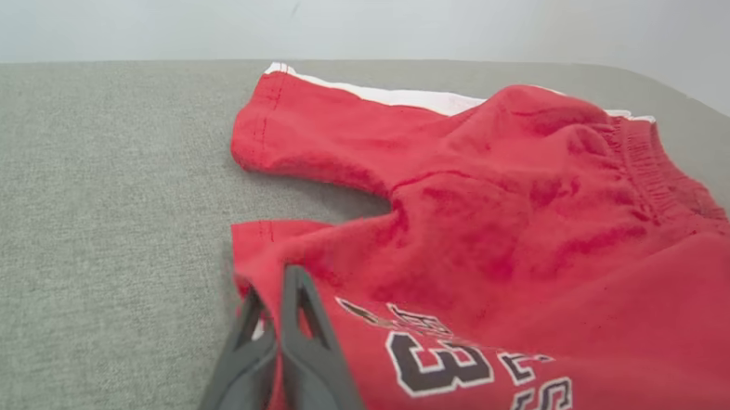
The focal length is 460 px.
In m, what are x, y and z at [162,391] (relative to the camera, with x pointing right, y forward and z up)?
(-0.072, 0.145, -0.067)

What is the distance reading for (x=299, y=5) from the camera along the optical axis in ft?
1.950

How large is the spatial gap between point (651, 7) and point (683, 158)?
1.875 ft

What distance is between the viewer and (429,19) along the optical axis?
69.2 cm

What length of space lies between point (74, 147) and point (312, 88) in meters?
0.169

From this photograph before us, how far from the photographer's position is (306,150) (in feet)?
0.846

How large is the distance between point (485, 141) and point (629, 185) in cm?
9.1

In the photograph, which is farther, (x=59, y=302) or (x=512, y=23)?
(x=512, y=23)

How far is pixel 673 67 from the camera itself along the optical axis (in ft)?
3.231

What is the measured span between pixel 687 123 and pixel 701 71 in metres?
0.640

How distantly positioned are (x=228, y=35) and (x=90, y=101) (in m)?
0.317

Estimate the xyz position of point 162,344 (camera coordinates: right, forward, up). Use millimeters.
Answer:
(-78, 158, -54)

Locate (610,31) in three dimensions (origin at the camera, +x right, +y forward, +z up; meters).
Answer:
(0.397, 0.862, 0.282)

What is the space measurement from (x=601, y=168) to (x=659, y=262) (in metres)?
0.104

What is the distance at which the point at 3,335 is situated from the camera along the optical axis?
0.462 feet

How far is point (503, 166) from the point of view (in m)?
0.285

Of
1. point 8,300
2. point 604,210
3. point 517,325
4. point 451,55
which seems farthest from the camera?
point 451,55

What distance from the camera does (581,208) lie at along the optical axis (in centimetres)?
29.1

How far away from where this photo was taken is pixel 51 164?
22.0cm

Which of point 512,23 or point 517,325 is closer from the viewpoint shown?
point 517,325

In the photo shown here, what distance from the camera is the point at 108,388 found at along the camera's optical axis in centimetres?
14.0

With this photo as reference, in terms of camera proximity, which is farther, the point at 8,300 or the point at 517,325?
the point at 517,325

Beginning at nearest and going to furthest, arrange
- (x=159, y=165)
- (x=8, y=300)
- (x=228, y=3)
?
(x=8, y=300)
(x=159, y=165)
(x=228, y=3)
